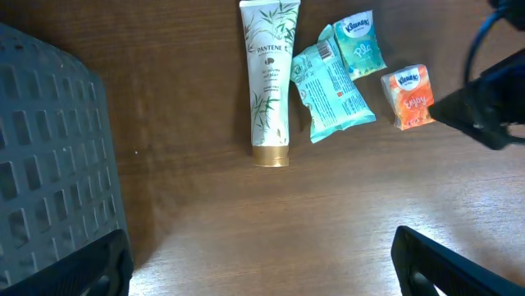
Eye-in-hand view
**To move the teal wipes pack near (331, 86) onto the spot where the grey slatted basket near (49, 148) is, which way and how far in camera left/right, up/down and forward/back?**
0.272 metres to the left, 0.075 metres down, 0.093 metres back

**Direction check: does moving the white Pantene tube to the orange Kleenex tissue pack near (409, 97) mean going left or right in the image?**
Right

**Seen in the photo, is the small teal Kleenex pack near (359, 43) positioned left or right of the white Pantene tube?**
Right

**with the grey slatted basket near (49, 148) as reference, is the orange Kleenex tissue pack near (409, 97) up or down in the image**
Up

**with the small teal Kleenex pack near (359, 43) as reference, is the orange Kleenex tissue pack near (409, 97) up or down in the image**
Down

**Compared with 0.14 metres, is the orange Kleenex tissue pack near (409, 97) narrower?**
Yes

